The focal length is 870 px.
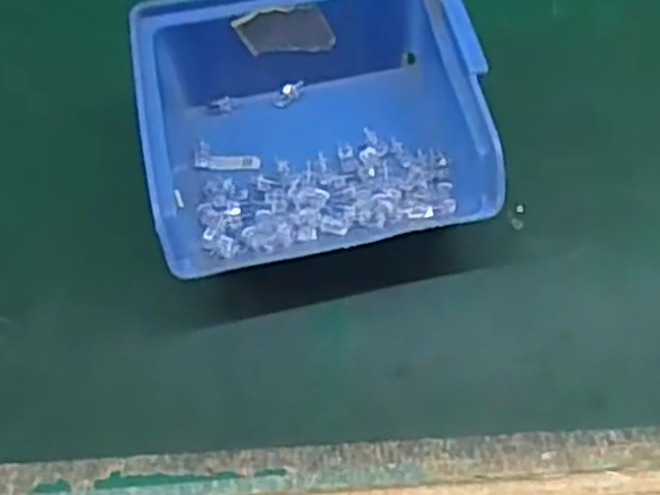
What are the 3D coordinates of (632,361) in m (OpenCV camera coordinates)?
(0.095, 0.036, 0.266)

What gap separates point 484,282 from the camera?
0.936 ft

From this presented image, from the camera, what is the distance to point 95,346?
0.948 feet

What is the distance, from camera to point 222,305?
288mm

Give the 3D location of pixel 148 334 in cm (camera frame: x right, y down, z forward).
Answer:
(-5.8, 2.8, 29.0)

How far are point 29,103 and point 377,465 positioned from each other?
0.652ft

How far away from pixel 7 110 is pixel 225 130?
0.092 meters

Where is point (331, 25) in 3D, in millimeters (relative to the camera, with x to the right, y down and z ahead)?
(1, -76, 303)

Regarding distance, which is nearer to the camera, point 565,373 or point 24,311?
point 565,373

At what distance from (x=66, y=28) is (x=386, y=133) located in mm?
142

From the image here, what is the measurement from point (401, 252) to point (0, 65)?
0.182m

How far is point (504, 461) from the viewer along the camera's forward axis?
25.1 centimetres

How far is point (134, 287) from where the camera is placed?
0.300 metres

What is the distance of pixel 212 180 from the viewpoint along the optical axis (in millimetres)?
306

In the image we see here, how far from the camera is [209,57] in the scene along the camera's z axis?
30.5 cm

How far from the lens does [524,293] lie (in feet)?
0.926

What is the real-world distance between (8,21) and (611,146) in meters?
0.243

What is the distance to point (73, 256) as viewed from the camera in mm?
310

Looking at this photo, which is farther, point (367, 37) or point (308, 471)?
point (367, 37)
